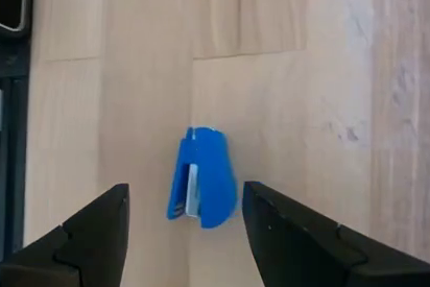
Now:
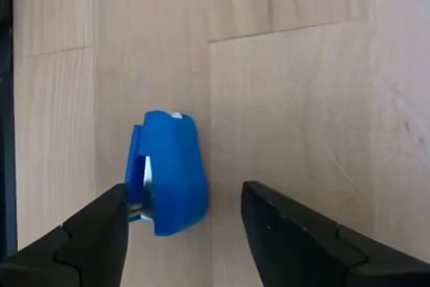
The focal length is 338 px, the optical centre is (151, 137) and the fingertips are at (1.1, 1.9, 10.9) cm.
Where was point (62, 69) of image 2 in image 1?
[72, 75]
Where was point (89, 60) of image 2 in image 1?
[96, 69]
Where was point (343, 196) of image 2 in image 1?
[286, 178]
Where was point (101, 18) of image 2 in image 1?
[108, 37]
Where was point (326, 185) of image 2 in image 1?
[275, 171]
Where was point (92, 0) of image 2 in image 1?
[101, 23]
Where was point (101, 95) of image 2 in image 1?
[105, 97]
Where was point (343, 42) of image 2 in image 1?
[290, 65]
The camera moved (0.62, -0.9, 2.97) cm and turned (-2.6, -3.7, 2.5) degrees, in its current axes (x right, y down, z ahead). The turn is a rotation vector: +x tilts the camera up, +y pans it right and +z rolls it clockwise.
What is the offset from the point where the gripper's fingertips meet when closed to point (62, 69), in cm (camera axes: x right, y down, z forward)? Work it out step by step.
Same point in image 1: (72, 75)
Lens distortion: small
Corrected for the turn = (72, 75) rotated by (2.6, 3.7, -2.5) degrees = (91, 63)
Parallax in x = 91 - 62 = 29 px
Pixels from centre = 91 - 151 = -60 px
Depth = (focal length · move right - pixels from centre · move ahead) / parallax = (338 · 0.62 - (-60) · 2.97) / 29 = (209.56 - (-178.2)) / 29 = 387.76 / 29 = 13.4 cm
Right of the camera = (x - centre x) · depth / focal length = (62 - 151) · 13.4 / 338 = -3.5 cm
Down from the camera = (y - centre y) · depth / focal length = (69 - 137) · 13.4 / 338 = -2.7 cm
Offset = (right, down, depth) - fingertips = (-3.5, -2.7, 13.4) - (1.1, 1.9, 10.9) = (-4.6, -4.6, 2.5) cm
Would the fingertips close on that exact spot? no
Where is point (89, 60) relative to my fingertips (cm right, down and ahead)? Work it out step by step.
Same point in image 1: (96, 69)
Lens distortion: small
Corrected for the turn = (96, 69) rotated by (2.6, 3.7, -2.5) degrees = (115, 56)
Parallax in x = 115 - 89 = 26 px
Pixels from centre = 115 - 151 = -36 px
Depth = (focal length · move right - pixels from centre · move ahead) / parallax = (338 · 0.62 - (-36) · 2.97) / 26 = (209.56 - (-106.92)) / 26 = 316.48 / 26 = 12.2 cm
Right of the camera = (x - centre x) · depth / focal length = (89 - 151) · 12.2 / 338 = -2.2 cm
Down from the camera = (y - centre y) · depth / focal length = (60 - 137) · 12.2 / 338 = -2.8 cm
Offset = (right, down, depth) - fingertips = (-2.2, -2.8, 12.2) - (1.1, 1.9, 10.9) = (-3.3, -4.7, 1.3) cm
Would the fingertips close on that exact spot? no
